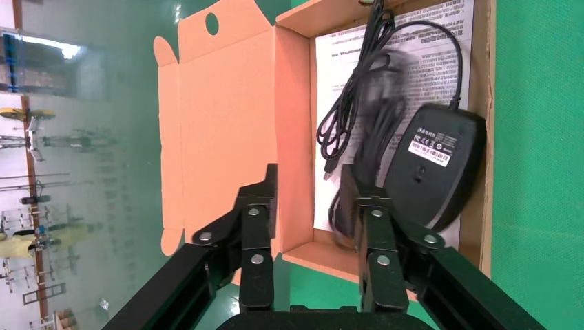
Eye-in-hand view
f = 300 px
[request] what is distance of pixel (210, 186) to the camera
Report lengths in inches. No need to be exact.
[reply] Approx. 15 inches.
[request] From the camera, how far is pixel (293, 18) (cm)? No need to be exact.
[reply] Approx. 26 centimeters.
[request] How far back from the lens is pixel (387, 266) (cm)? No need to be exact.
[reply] Approx. 9 centimeters.
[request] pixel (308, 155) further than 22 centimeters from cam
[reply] Yes.
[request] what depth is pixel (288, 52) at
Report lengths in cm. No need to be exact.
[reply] Approx. 28 centimeters.
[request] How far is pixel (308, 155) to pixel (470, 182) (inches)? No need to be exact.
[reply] Approx. 6 inches.
